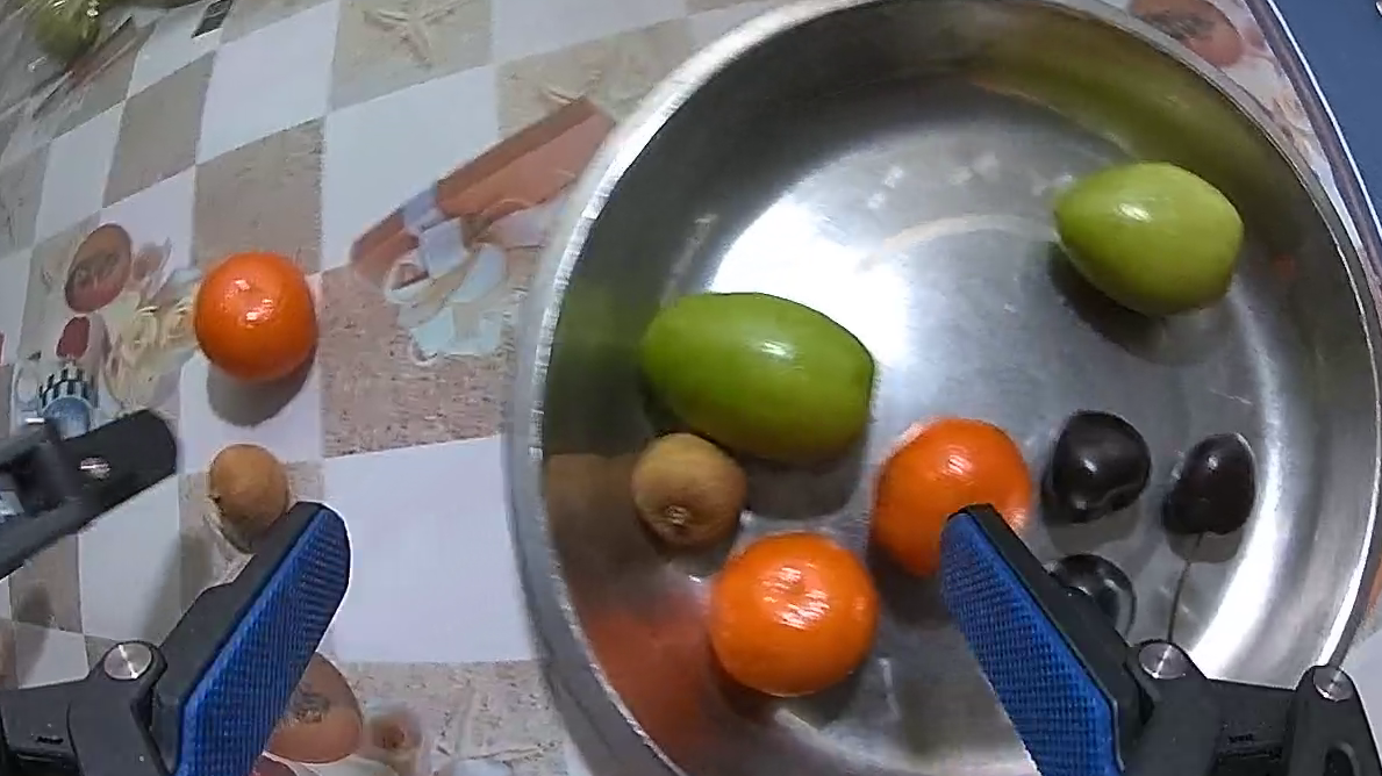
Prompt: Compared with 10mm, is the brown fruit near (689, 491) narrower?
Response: No

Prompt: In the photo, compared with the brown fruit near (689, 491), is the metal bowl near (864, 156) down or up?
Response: Up

